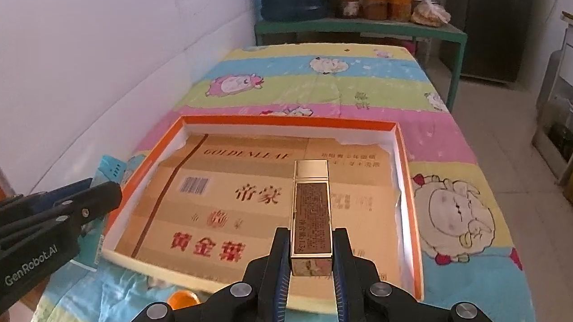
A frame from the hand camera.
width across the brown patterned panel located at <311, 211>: 1.5 cm
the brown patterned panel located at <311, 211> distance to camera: 12.4 cm
